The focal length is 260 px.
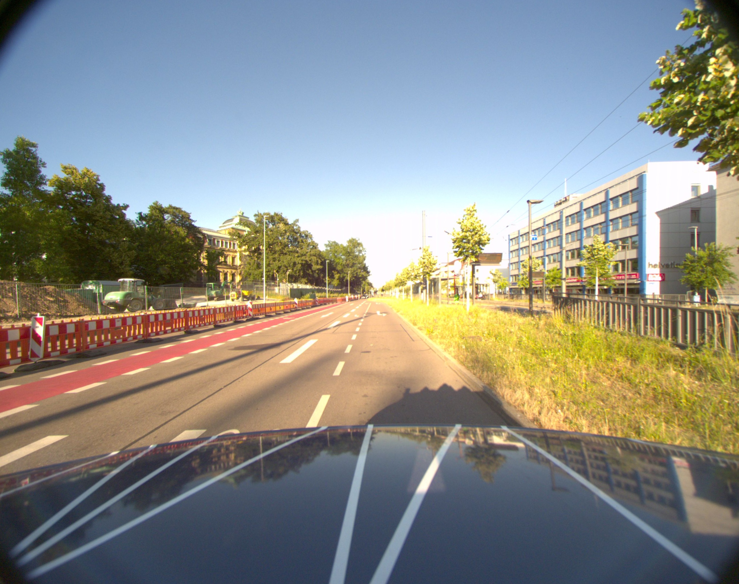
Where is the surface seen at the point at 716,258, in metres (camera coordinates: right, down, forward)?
(33.03, -3.49, 24.84)

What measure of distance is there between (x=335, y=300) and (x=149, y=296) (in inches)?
1201

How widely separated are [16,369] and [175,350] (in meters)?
3.16

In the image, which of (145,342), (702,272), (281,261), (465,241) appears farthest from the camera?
(281,261)

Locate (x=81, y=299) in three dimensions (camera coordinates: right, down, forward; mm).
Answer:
(-19022, 293, 17031)

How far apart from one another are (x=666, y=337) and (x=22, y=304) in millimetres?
25770

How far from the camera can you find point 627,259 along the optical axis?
3826 cm

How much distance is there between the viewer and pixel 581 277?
131 ft

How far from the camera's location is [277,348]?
844cm

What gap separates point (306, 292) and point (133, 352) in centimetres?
4222

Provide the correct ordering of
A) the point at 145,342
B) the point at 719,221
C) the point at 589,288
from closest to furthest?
the point at 145,342, the point at 719,221, the point at 589,288

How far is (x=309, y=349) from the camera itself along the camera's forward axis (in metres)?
8.07

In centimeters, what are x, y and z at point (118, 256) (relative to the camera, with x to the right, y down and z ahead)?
(-3337, -511, 3429)

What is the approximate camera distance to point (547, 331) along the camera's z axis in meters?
7.77

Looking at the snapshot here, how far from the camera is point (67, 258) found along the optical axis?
3339cm

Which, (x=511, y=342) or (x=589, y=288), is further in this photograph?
(x=589, y=288)

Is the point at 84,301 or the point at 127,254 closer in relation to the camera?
the point at 84,301

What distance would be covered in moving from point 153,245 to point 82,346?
40.5 m

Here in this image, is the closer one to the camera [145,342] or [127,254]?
[145,342]

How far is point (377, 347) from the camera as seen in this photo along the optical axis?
315 inches

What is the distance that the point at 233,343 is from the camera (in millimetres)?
9700

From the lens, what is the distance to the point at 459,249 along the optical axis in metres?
12.8

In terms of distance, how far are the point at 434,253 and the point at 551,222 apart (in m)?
47.7
